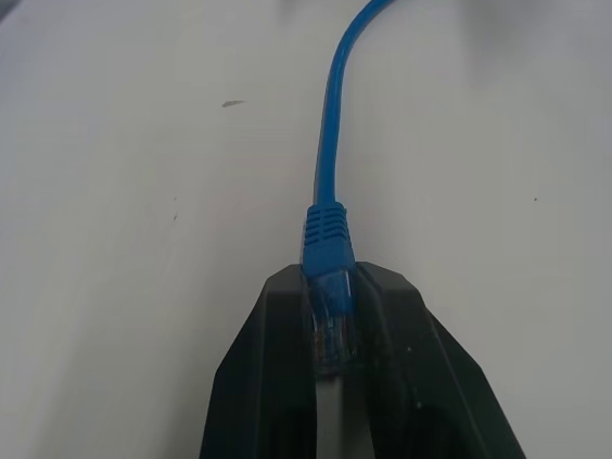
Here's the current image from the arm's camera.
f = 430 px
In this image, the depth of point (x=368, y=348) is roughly 7.7 cm.
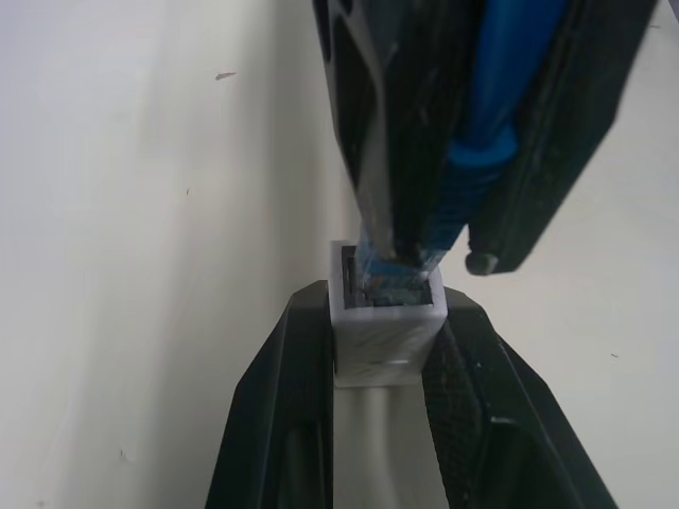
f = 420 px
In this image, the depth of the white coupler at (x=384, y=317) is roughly 7.3 cm.
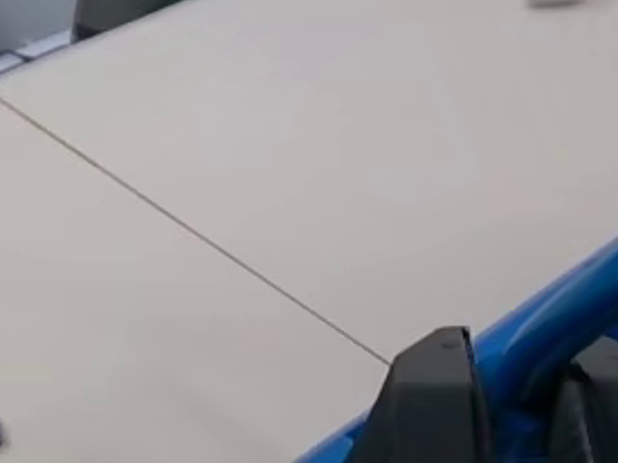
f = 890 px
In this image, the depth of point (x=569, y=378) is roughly 7.8 cm.
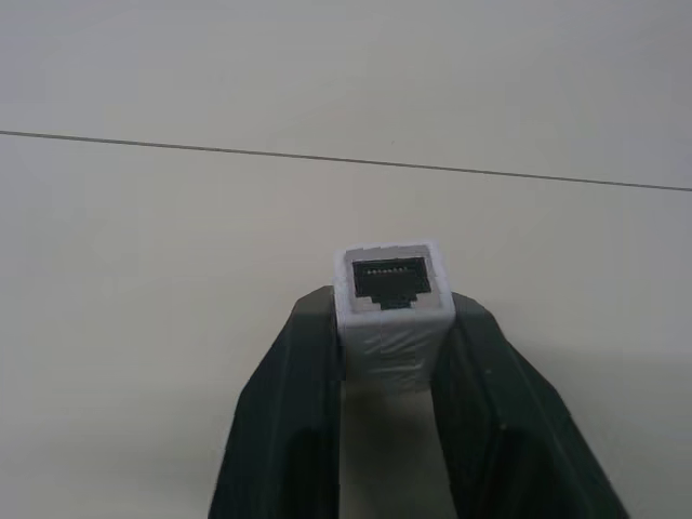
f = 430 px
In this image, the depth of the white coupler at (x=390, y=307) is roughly 7.5 cm.
